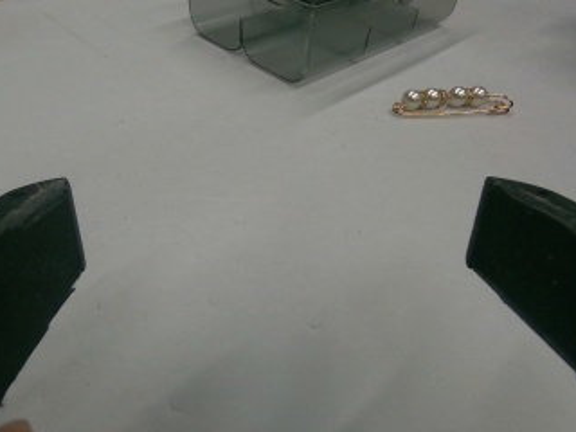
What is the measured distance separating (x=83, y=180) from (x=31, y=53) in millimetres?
153

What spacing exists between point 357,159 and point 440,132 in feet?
0.193

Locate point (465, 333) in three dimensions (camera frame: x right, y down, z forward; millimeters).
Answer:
(61, 41, 141)

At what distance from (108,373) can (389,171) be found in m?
0.152

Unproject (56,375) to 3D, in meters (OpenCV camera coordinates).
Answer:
(-0.072, 0.050, 0.115)

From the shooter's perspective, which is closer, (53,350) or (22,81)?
(53,350)

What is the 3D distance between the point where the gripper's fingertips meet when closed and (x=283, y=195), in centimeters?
7.3

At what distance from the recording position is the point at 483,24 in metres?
0.361

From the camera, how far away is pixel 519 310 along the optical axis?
75 mm

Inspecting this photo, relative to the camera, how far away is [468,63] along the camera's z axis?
0.298m

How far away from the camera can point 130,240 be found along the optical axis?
0.154 metres

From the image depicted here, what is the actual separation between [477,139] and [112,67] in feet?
0.759

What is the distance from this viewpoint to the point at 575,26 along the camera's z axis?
37.1 cm

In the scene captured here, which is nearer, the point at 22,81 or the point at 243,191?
the point at 243,191

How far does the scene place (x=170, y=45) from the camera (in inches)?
11.09

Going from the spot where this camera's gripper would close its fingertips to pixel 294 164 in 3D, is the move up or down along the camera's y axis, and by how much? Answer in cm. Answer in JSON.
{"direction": "up", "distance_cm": 2.1}

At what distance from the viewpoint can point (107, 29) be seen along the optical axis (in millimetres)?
294

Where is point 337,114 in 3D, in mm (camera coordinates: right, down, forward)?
(29, -60, 233)

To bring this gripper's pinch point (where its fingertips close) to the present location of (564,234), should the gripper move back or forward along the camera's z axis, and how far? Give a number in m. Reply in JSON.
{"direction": "back", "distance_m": 0.042}

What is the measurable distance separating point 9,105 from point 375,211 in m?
0.211

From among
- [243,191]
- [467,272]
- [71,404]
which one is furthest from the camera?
[243,191]

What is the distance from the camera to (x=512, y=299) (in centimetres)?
7.6

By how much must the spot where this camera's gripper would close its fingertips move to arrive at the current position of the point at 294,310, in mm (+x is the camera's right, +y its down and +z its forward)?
(6, 38, 32)

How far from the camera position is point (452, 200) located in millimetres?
189

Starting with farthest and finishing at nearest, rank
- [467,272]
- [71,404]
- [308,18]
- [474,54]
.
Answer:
[474,54]
[308,18]
[467,272]
[71,404]

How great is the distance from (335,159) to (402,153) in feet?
0.120

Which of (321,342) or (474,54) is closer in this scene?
(321,342)
